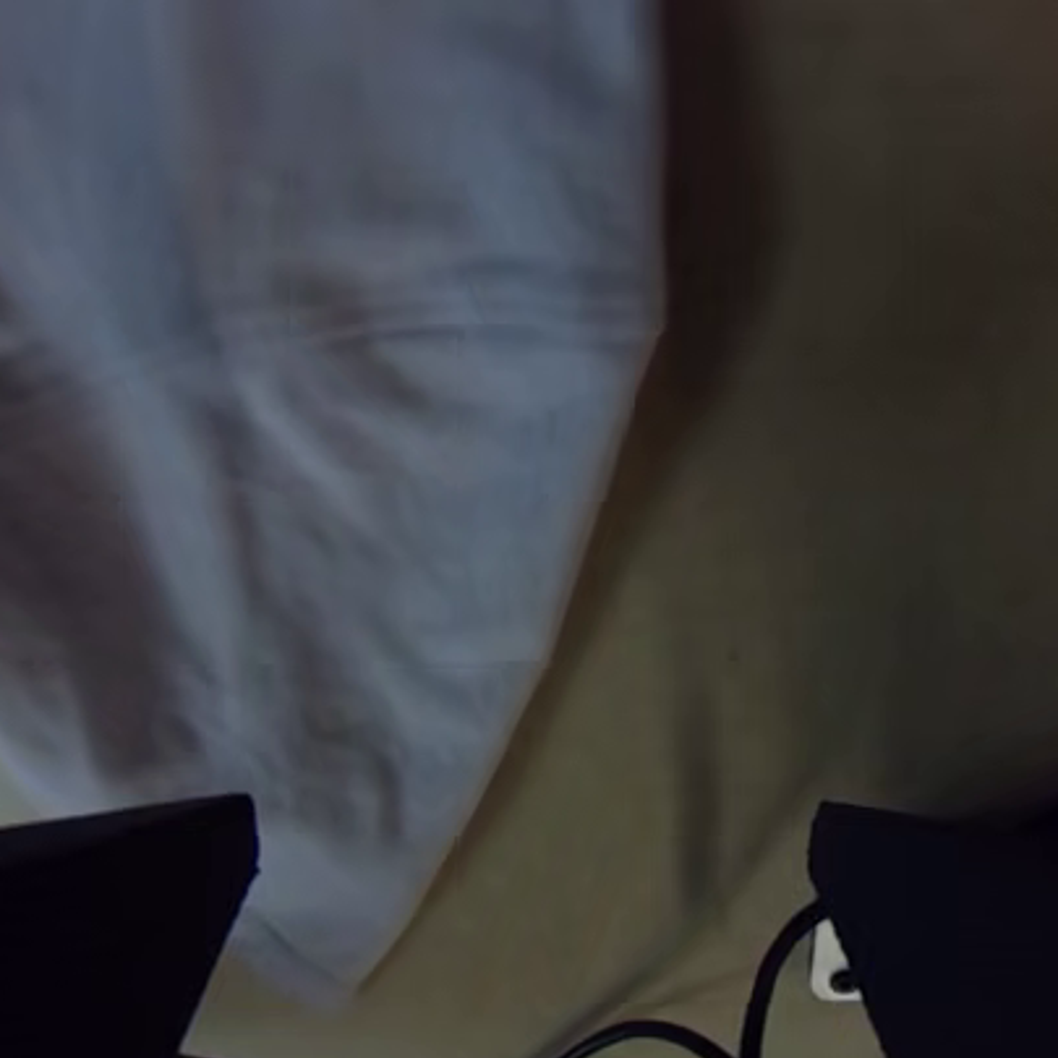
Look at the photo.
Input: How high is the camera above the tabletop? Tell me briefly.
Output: The camera is at 5.8 inches.
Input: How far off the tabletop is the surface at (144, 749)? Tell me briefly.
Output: It's 0.7 inches up.
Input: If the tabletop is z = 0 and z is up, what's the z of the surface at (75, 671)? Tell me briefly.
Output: Its height is 0.8 inches.
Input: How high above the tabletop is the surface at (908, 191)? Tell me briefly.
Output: It's 0.0 inches up.
